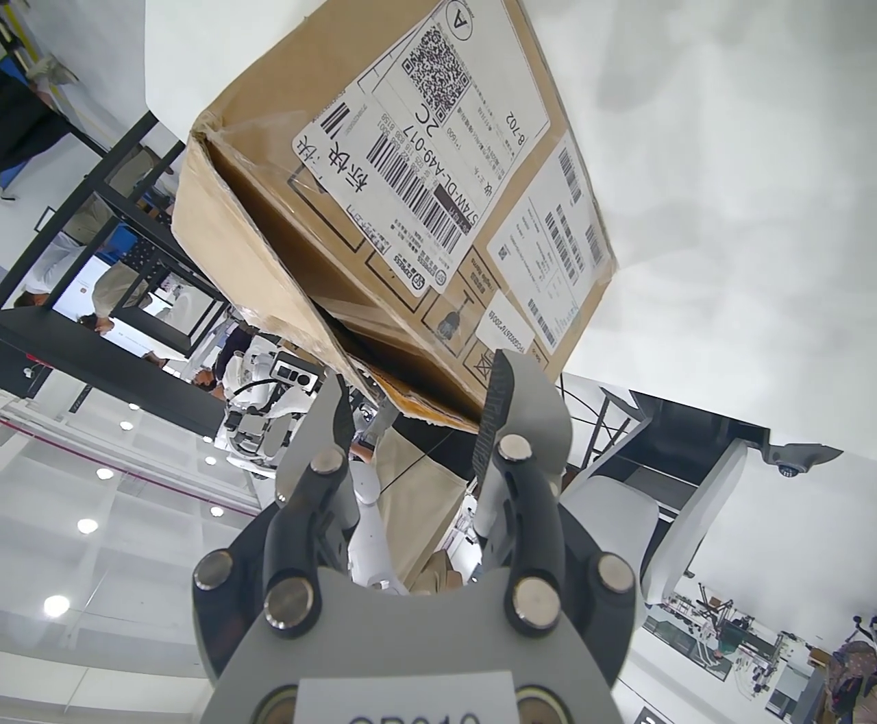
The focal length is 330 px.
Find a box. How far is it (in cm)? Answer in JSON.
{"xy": [411, 206], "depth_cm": 13.9}
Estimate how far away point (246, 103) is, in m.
0.096
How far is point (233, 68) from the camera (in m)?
0.310
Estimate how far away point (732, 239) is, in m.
0.190
